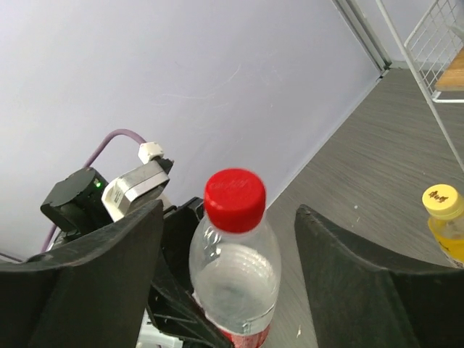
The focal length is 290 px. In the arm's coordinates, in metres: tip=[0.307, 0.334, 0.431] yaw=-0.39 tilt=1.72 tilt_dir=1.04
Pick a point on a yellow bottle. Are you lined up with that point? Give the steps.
Yellow bottle: at (444, 202)
Spot straight below the gripper: (227, 207)
Error right in the picture ~ 0.092 m
Error up in the picture ~ 0.081 m
Picture right, in the arm's axes = (cos(yaw), sin(yaw)) = (cos(-0.39), sin(-0.39)) = (0.925, -0.380)
Picture up, in the arm's axes = (-sin(yaw), cos(yaw)) = (0.380, 0.925)
Move = error right * picture right + error up * picture up = 0.092 * (0.925, -0.380) + 0.081 * (0.380, 0.925) = (0.116, 0.040) m
New position = tip + move = (0.307, 0.334) + (0.116, 0.040) = (0.423, 0.374) m
Distance to move = sqrt(0.116**2 + 0.040**2) = 0.123 m
Lined up (within 0.02 m)? 0.123 >= 0.02, so no
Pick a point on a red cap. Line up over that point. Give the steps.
Red cap: at (234, 191)
Spot straight below the gripper: (227, 207)
Error right in the picture ~ 0.012 m
Error up in the picture ~ -0.003 m
Picture right, in the arm's axes = (cos(yaw), sin(yaw)) = (cos(-0.39), sin(-0.39)) = (0.925, -0.380)
Picture up, in the arm's axes = (-sin(yaw), cos(yaw)) = (0.380, 0.925)
Move = error right * picture right + error up * picture up = 0.012 * (0.925, -0.380) + (-0.003) * (0.380, 0.925) = (0.010, -0.007) m
New position = tip + move = (0.307, 0.334) + (0.010, -0.007) = (0.317, 0.327) m
Distance to move = sqrt(0.010**2 + (-0.007)**2) = 0.012 m
Lined up to begin with (within 0.02 m)? 0.012 < 0.02, so yes
